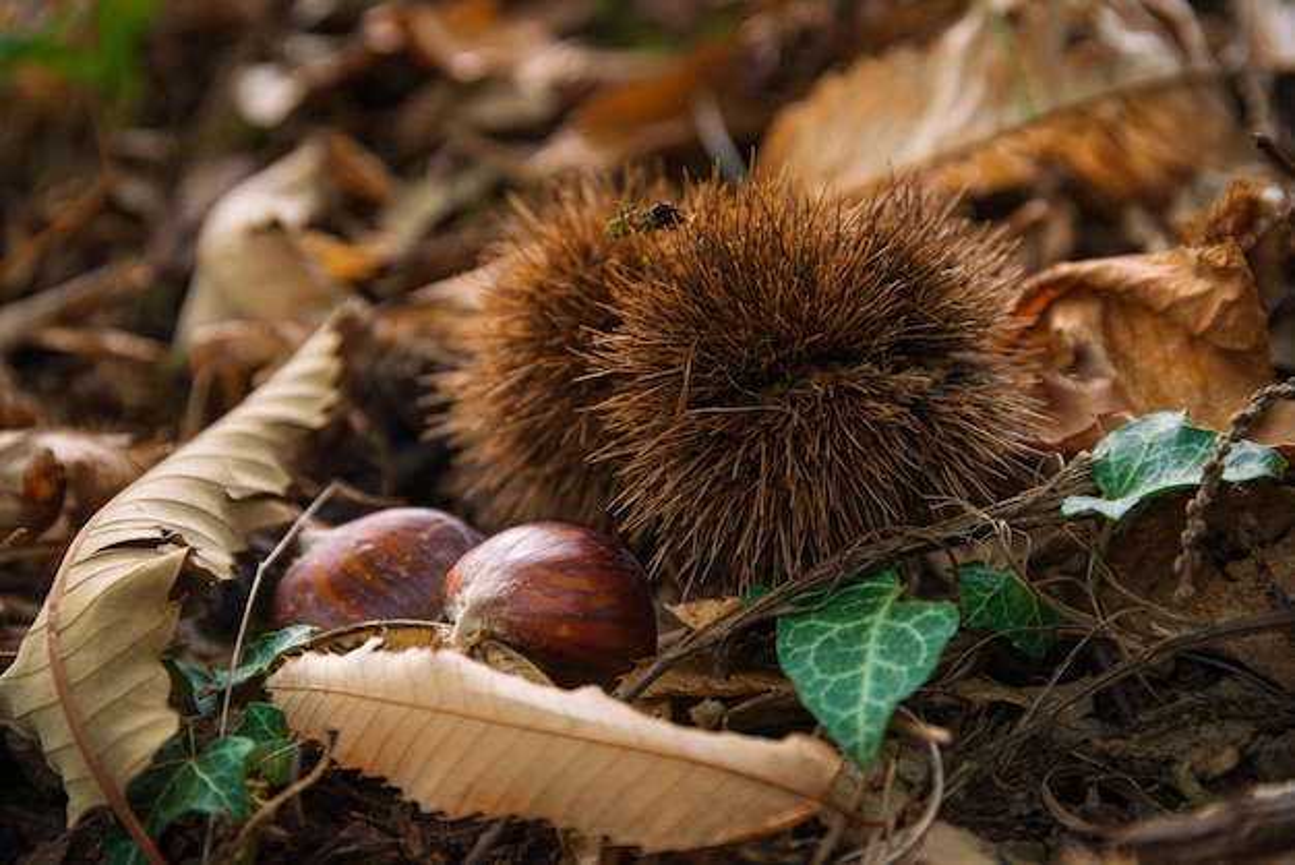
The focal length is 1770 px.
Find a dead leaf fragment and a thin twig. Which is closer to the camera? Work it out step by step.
Dead leaf fragment: pixel (549, 750), depth ≈ 22.9 cm
Thin twig: pixel (871, 559), depth ≈ 25.6 cm
Compare the depths: 22.9 < 25.6
Closer: dead leaf fragment
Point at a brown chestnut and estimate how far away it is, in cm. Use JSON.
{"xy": [373, 570], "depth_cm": 27.9}
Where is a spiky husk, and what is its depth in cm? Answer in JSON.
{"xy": [805, 375], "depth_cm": 26.2}
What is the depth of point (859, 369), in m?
0.26
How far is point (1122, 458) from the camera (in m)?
0.25
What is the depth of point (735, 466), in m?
0.26
